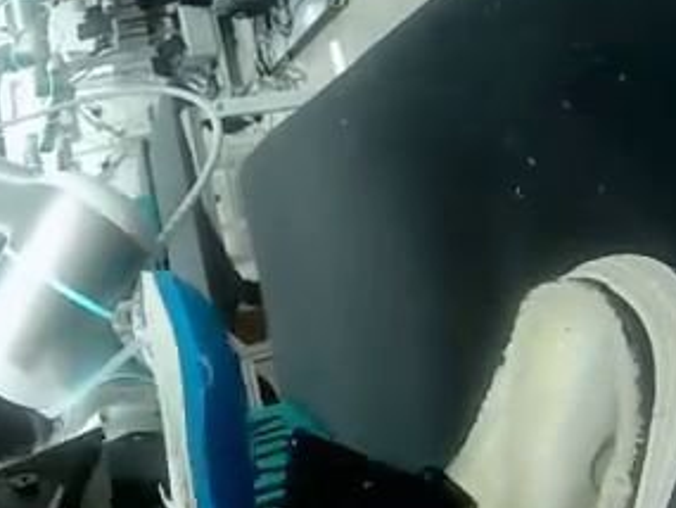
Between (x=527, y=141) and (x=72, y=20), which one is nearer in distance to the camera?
(x=527, y=141)

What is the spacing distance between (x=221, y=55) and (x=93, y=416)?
2.942m

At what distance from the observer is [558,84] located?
191mm

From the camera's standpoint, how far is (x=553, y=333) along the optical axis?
0.166 m

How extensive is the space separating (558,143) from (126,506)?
0.247 m

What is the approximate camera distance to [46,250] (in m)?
0.298

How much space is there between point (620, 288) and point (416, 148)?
17.1 centimetres

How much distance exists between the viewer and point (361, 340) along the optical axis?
0.438 m

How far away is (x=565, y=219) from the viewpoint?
0.682 ft

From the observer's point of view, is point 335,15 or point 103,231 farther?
point 335,15

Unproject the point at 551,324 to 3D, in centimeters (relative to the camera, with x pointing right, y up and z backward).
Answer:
(7.7, -2.4, -16.6)

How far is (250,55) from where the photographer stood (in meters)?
2.571

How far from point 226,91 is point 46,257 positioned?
277.0 cm

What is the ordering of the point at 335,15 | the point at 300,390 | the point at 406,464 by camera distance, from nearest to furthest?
the point at 406,464 → the point at 300,390 → the point at 335,15

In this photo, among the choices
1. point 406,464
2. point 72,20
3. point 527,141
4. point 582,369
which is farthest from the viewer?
point 72,20

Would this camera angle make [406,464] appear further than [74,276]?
Yes

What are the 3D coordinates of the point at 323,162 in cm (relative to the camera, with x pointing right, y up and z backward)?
(-1.1, 7.9, -43.2)

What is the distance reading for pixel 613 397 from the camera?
0.140m

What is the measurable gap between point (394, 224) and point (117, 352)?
0.219 metres

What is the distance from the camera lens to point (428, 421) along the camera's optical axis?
0.352 meters

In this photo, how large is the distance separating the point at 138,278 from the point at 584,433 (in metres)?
0.307

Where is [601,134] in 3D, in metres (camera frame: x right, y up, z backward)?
(0.109, 0.046, -0.179)

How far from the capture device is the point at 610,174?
17.9 centimetres
